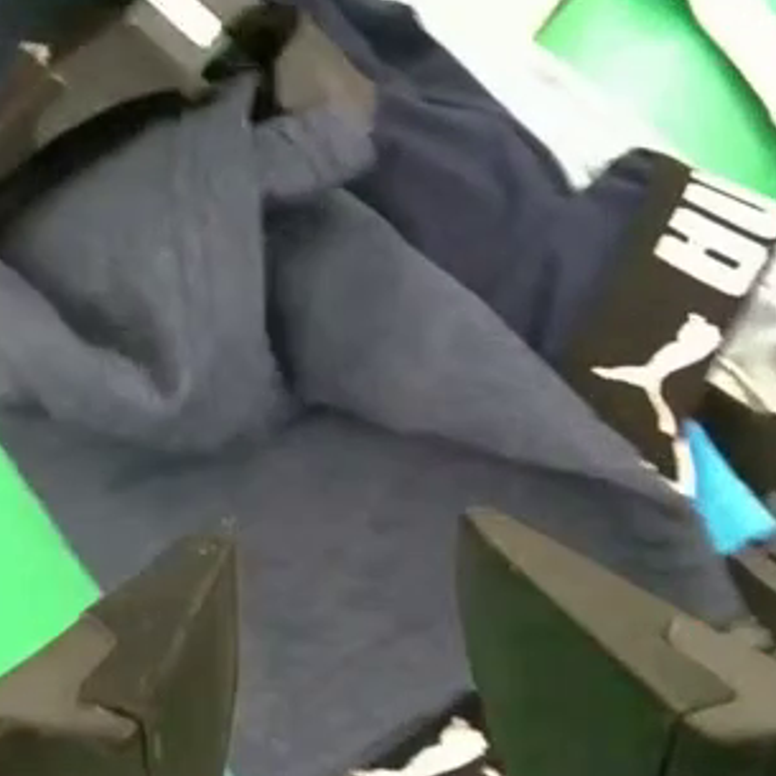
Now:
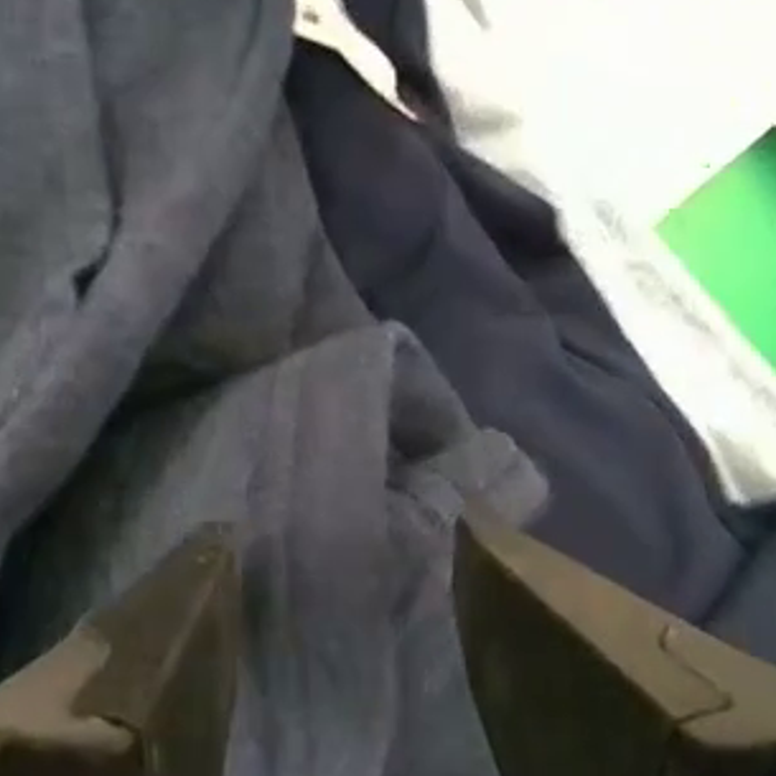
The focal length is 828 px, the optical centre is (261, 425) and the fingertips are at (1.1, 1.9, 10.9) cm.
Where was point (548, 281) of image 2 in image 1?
[419, 66]
